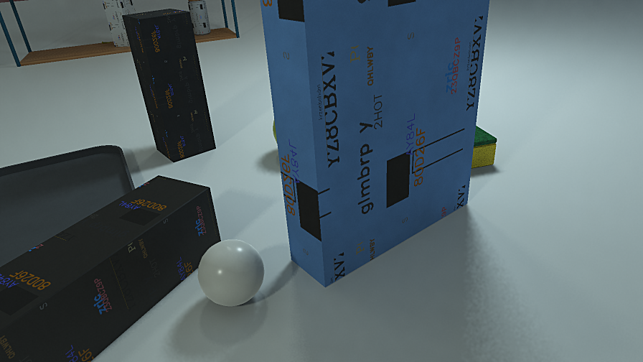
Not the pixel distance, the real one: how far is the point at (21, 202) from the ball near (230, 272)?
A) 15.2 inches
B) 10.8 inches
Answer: A
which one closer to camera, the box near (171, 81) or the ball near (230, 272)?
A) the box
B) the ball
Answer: B
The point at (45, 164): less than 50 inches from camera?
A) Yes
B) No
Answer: A
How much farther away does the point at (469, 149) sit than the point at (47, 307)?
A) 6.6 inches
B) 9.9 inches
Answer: A
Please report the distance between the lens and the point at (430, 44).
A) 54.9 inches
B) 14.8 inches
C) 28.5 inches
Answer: B
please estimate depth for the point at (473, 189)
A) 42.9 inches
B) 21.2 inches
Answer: B
